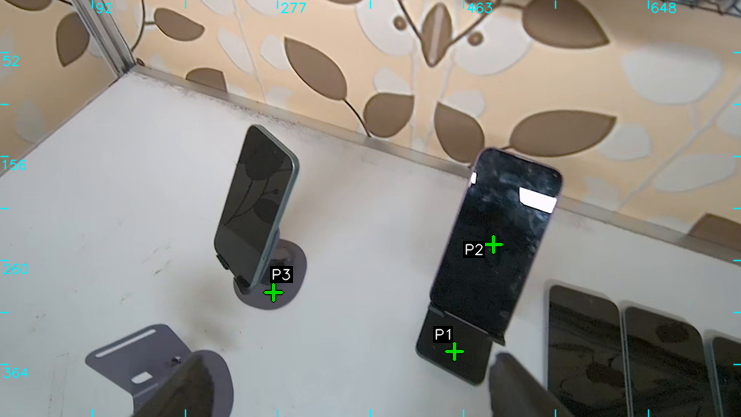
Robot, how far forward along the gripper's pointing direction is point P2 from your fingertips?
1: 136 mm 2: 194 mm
2
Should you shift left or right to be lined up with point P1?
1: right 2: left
1
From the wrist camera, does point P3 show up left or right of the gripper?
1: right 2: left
2
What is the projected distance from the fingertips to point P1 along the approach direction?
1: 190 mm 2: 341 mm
1
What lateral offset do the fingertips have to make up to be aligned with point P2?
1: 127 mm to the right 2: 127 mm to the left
1
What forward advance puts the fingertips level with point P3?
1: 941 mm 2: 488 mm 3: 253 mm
3
